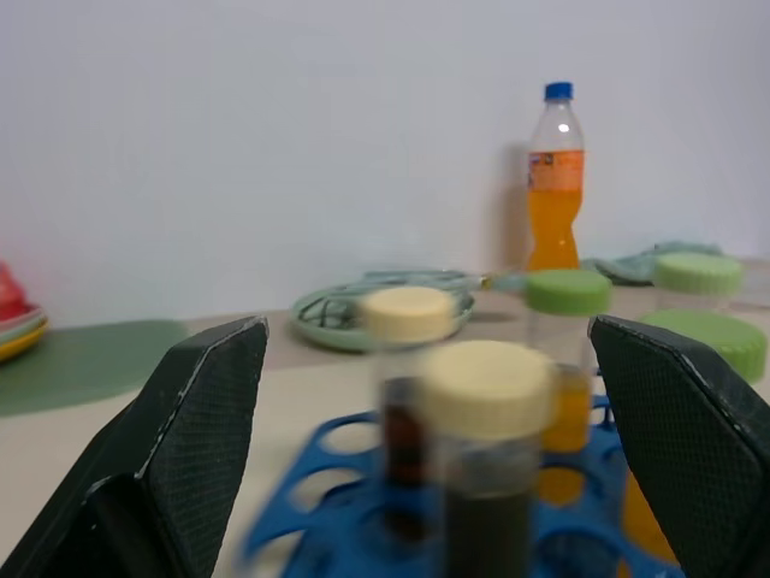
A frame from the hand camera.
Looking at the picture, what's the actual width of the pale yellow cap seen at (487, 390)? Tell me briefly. 33 mm, roughly.
